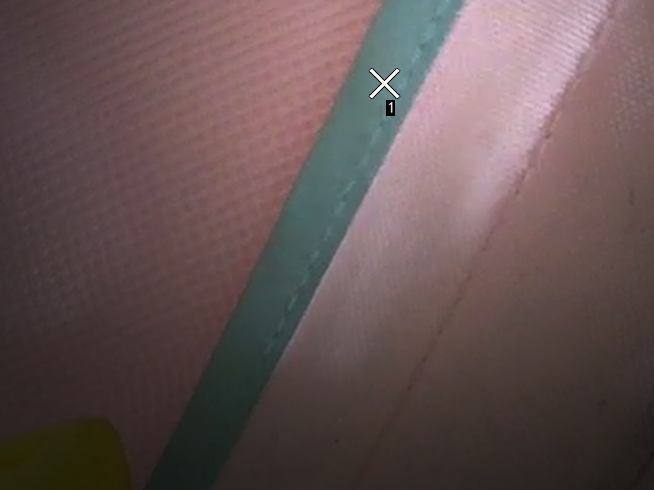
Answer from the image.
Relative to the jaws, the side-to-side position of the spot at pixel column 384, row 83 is 1.0 cm to the left.
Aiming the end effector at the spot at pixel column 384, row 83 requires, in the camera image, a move up.
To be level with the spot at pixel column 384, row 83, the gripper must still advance 3.2 cm.
